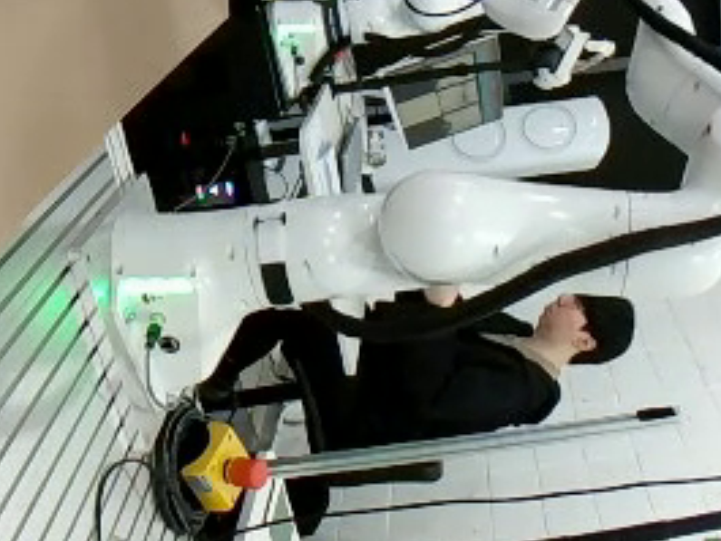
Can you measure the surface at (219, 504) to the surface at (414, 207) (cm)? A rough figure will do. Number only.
40
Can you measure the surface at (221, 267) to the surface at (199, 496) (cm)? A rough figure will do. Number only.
26
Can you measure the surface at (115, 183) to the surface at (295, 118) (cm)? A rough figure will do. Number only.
107
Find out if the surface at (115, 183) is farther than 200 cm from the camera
no
